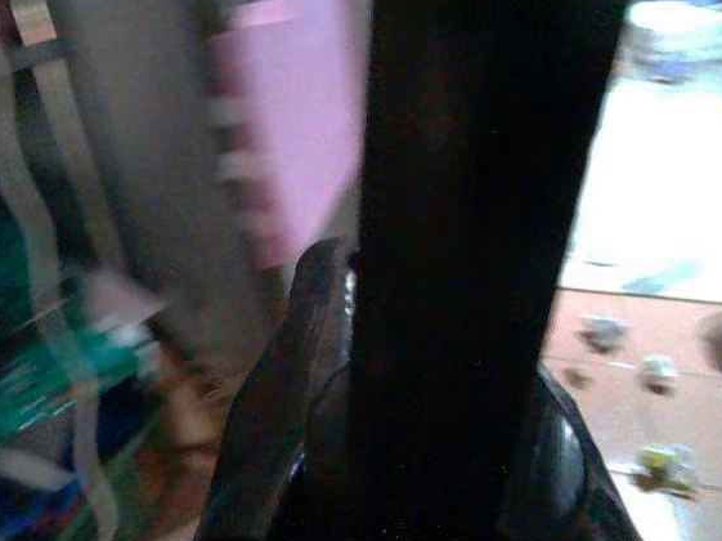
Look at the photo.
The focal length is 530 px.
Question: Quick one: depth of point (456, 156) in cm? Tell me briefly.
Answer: About 5.1 centimeters from the camera.

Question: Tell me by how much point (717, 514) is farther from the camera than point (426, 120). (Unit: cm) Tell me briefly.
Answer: Looks like 87.0 centimeters.

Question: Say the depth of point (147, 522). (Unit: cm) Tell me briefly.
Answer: The camera is 90.4 centimeters from point (147, 522).

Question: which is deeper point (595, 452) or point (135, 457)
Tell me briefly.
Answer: Point (135, 457) is deeper.

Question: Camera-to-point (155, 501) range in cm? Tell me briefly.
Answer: It's roughly 90.6 centimeters from the lens.

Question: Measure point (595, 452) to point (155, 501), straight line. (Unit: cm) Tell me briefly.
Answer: My estimate is 98.3 centimeters.

